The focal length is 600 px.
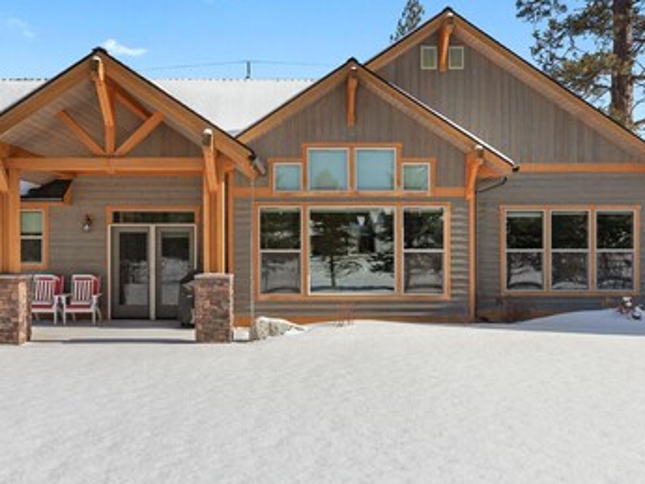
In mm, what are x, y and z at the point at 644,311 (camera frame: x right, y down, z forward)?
(6852, 1473, 13070)

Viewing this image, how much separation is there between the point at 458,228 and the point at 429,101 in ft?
10.8

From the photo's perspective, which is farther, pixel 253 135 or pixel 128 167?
pixel 253 135

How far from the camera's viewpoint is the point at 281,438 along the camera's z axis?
4.99 metres

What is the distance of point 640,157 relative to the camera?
13.2 metres

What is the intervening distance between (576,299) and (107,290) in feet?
33.5

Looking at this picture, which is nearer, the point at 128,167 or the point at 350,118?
the point at 128,167

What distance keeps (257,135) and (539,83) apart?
636 cm

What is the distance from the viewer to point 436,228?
12383mm

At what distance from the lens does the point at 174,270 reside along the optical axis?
13.1 m

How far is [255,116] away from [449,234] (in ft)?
19.7

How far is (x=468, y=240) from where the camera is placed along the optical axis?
40.6ft

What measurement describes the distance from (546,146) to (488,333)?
5.04 m

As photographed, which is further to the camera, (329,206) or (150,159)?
(329,206)

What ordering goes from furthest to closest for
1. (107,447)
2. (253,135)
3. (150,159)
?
(253,135) > (150,159) > (107,447)

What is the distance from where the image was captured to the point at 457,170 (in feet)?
40.3

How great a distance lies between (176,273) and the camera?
43.0 feet

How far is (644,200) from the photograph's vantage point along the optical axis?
1330cm

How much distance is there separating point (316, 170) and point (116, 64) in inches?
177

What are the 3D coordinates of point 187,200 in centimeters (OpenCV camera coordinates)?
(-292, -89, 1286)

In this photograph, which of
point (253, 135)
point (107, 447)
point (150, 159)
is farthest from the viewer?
point (253, 135)

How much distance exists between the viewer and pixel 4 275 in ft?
31.9

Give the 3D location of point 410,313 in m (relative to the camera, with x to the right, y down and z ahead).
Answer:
(1.79, 1.45, 12.32)
